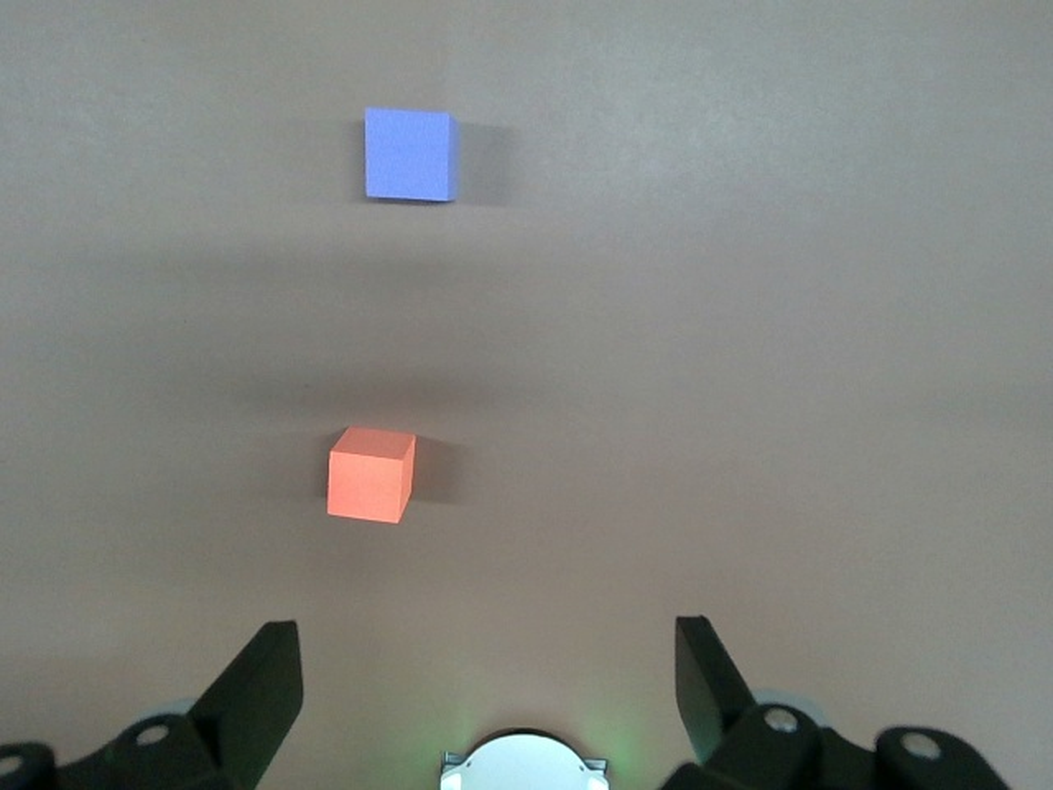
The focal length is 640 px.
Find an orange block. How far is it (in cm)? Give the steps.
Pixel: (371, 473)
Edges: (365, 519), (375, 429)
Size in the image = √((375 - 365)² + (519 - 429)²) = 91 px
Physical size ≈ 8.0 cm
Distance = focal length × physical size / size in the image = 640 × 8.0 / 91 = 56.3 cm
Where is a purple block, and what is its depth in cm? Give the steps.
Pixel: (408, 153)
Edges: (366, 155), (458, 155)
Size in the image = 458 - 366 = 92 px
Physical size ≈ 6.5 cm
Distance = focal length × physical size / size in the image = 640 × 6.5 / 92 = 45.2 cm
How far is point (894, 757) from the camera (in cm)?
9.4
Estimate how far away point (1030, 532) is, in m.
0.610
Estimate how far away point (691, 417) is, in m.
0.574
